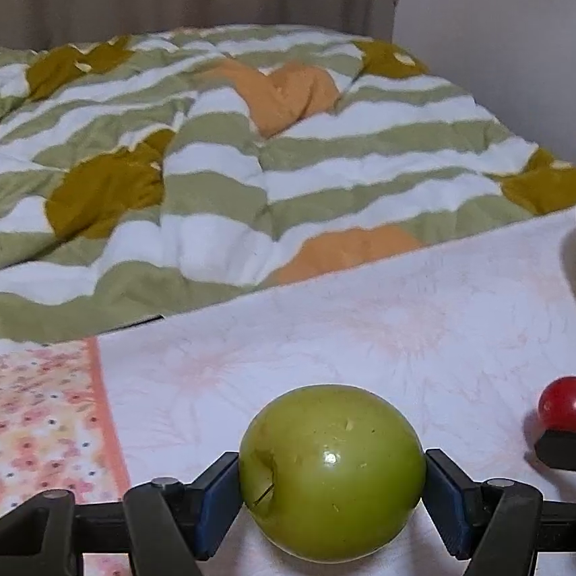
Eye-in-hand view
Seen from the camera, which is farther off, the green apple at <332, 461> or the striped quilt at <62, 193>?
the striped quilt
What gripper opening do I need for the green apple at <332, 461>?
about 51 millimeters
